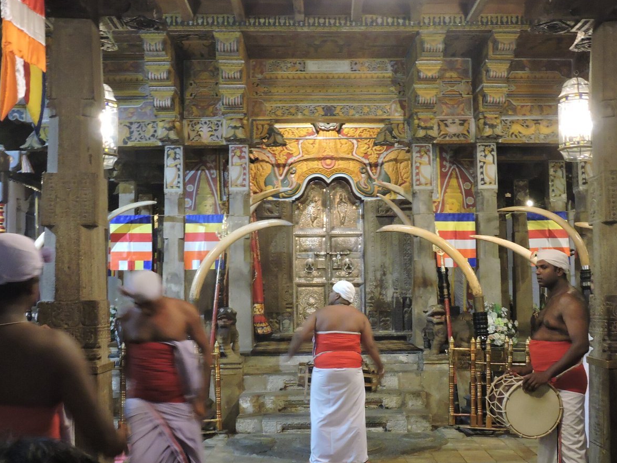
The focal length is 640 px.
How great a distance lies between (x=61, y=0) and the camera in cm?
516

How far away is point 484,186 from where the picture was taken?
450 inches

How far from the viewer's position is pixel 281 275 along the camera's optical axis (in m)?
12.7

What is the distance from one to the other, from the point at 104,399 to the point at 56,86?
102 inches

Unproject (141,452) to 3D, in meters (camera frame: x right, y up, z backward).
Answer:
(-1.11, -1.48, -4.29)

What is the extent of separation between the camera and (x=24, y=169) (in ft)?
29.4

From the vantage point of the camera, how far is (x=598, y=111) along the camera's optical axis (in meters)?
5.38

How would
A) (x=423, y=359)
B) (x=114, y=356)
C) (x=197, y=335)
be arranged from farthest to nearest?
1. (x=114, y=356)
2. (x=423, y=359)
3. (x=197, y=335)

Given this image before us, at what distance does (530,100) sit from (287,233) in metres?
5.30

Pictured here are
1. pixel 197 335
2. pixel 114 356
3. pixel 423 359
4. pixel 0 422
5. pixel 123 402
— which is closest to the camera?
pixel 0 422

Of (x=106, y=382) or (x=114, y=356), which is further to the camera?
(x=114, y=356)

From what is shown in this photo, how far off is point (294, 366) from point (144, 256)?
3.43 metres

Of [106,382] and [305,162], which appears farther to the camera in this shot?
[305,162]

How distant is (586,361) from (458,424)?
3230 millimetres

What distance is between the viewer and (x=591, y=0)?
540 centimetres

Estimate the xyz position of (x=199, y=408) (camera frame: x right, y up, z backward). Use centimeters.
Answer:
(-77, -125, -452)

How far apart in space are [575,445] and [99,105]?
4.64 metres

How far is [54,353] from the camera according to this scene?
89.3 inches

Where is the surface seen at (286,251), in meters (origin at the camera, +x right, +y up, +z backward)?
(-0.44, -0.40, -12.74)

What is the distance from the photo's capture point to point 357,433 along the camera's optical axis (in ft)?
22.2

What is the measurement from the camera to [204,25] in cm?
1035

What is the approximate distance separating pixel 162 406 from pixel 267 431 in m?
4.16

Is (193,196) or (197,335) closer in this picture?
(197,335)
